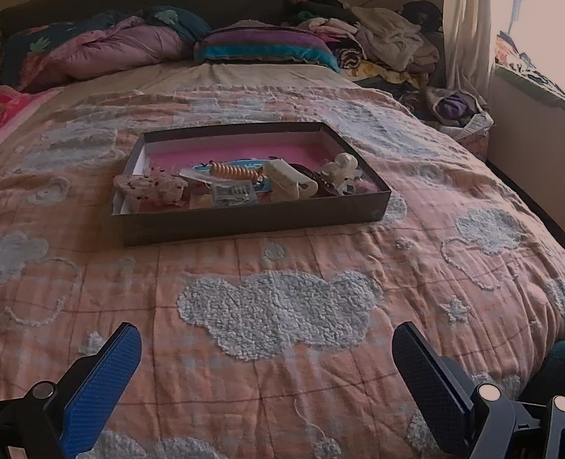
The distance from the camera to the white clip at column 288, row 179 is 33.5 centimetres.
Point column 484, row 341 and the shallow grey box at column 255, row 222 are 26.2 centimetres apart.
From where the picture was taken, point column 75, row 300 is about 22.8 centimetres away.
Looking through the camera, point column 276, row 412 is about 18.9 centimetres away.
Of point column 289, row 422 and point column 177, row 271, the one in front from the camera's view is point column 289, row 422.
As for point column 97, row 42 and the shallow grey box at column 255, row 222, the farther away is point column 97, row 42.
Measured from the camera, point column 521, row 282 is 30.0 centimetres away.
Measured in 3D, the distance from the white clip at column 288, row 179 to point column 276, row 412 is 23.3 centimetres.
